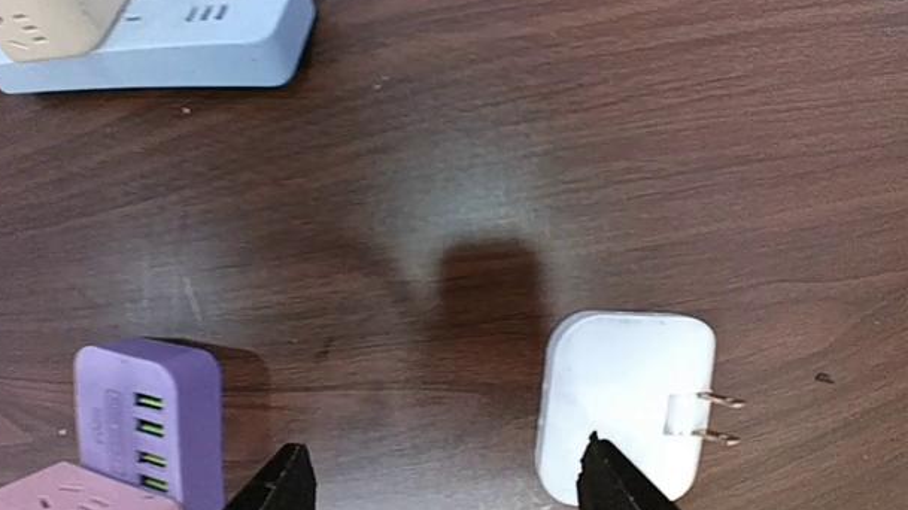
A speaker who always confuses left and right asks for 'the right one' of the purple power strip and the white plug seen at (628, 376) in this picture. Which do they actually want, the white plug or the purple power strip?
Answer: The purple power strip.
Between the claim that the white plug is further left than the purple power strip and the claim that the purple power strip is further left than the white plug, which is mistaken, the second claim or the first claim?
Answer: The first claim.
